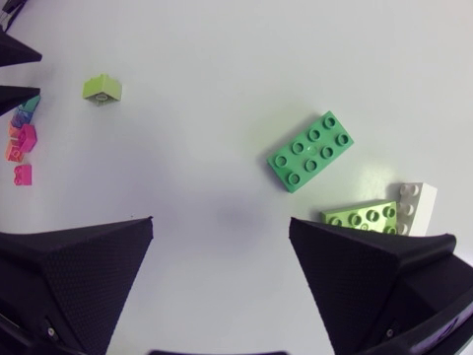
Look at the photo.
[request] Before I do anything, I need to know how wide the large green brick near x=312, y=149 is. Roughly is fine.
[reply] ~3 cm
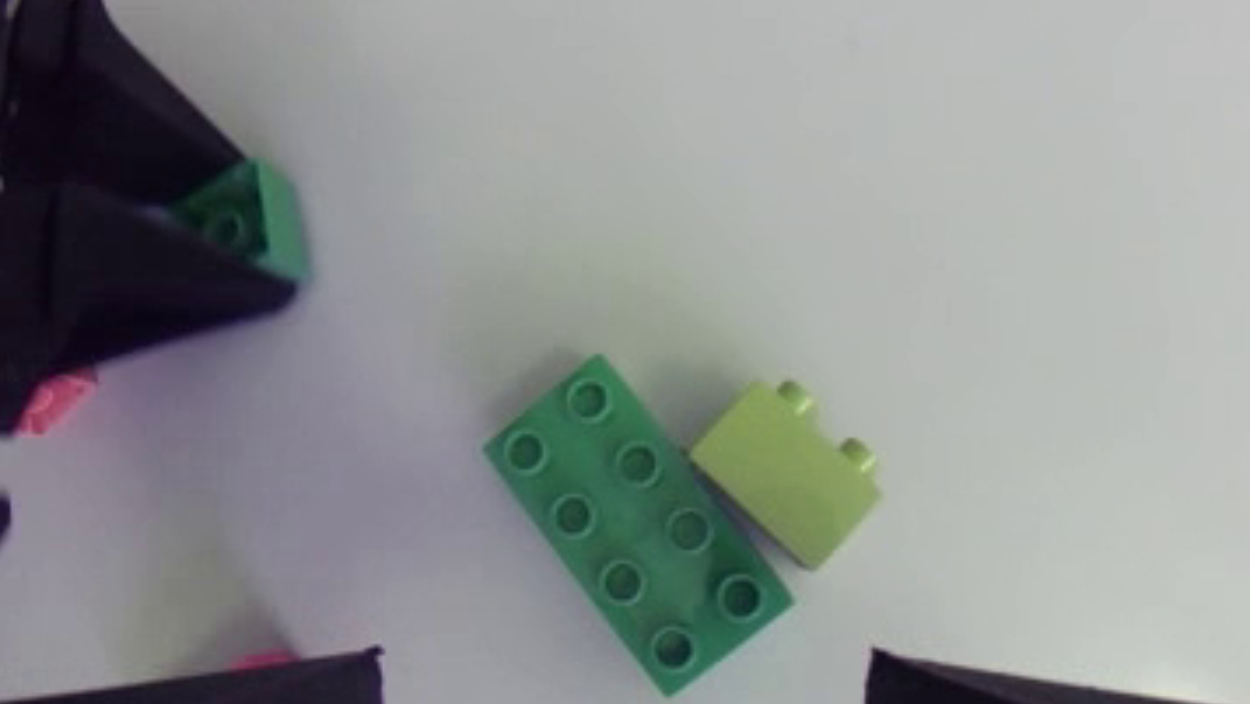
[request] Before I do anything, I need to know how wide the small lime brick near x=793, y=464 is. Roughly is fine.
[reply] ~2 cm
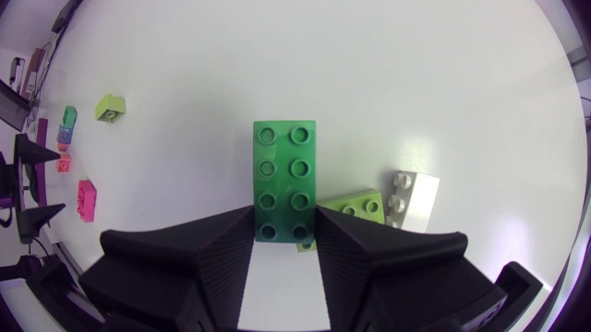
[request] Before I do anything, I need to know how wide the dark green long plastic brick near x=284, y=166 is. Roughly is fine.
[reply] ~3 cm
